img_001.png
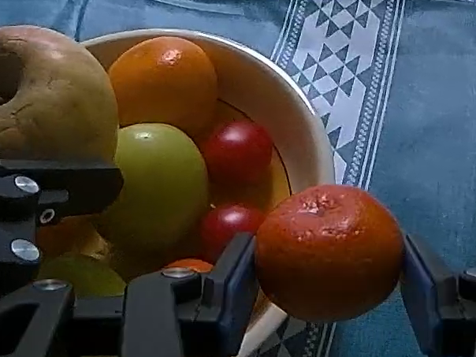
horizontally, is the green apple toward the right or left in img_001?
Left
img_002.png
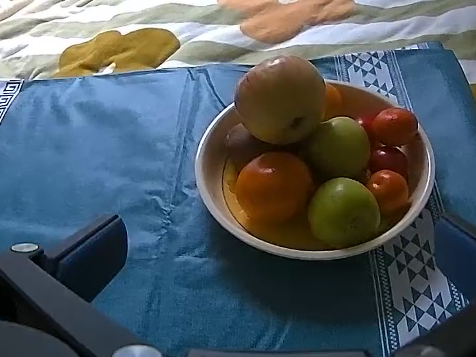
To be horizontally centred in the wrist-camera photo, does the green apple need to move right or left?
Left
